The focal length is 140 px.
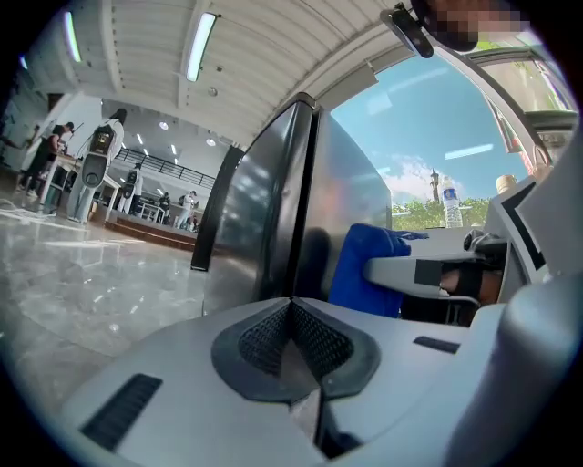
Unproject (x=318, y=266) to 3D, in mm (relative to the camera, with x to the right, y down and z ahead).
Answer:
(33, 43, 157)

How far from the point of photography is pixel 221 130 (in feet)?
8.684

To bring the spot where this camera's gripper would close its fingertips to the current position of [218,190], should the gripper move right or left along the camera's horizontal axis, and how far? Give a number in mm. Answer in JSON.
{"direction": "left", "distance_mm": 589}

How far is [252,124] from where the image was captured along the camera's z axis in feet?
8.873

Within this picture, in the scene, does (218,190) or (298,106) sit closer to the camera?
(298,106)

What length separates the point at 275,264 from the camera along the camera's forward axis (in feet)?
0.422

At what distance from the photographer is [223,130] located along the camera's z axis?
267.0cm

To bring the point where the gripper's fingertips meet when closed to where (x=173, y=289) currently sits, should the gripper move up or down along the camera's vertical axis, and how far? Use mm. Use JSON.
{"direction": "down", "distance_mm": 198}

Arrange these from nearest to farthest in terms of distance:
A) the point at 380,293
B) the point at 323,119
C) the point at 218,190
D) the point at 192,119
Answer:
the point at 380,293 < the point at 323,119 < the point at 218,190 < the point at 192,119

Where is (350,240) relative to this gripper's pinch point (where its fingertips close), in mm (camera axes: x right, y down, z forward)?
(56, -43, 31)

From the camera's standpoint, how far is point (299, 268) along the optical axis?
139 millimetres

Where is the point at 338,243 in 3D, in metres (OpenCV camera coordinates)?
(0.066, 0.017, 0.184)

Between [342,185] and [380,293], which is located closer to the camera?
[380,293]

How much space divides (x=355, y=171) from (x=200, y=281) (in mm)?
869

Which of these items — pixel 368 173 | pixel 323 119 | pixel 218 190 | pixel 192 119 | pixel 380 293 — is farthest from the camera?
pixel 192 119

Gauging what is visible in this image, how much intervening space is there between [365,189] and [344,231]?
0.120m

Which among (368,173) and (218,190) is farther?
(218,190)

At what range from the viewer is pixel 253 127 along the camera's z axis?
9.157 ft

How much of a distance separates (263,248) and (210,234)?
40.21 inches

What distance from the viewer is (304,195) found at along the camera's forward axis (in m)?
0.152

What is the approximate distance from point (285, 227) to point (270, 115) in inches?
134.02

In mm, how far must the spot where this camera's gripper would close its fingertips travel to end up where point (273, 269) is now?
34

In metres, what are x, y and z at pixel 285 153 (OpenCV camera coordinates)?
(-0.006, -0.089, 0.146)

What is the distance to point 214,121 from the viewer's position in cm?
248.3

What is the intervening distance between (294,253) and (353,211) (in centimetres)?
13.6

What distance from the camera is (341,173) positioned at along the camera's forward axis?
197 mm

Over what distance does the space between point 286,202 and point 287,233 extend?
32mm
